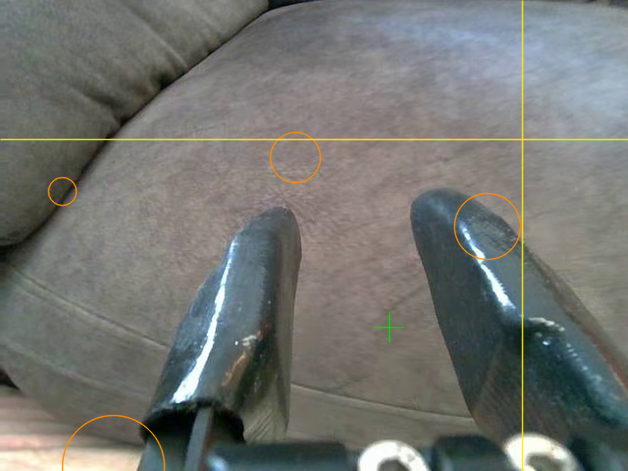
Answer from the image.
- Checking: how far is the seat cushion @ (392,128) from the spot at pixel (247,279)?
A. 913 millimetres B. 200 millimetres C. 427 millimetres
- B
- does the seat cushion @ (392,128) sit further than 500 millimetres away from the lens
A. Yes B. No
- B
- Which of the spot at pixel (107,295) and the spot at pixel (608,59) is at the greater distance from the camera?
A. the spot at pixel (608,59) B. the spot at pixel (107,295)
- A
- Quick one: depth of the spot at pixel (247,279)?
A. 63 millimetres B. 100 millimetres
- A
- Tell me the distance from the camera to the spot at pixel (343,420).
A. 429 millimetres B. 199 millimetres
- B
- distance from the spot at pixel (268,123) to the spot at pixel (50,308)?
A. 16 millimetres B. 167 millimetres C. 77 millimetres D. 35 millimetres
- B
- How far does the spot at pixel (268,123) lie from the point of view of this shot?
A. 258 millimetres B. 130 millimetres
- A
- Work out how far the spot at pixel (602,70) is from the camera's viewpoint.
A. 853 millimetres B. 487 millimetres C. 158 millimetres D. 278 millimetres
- D
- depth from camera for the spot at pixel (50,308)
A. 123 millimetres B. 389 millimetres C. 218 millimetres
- C
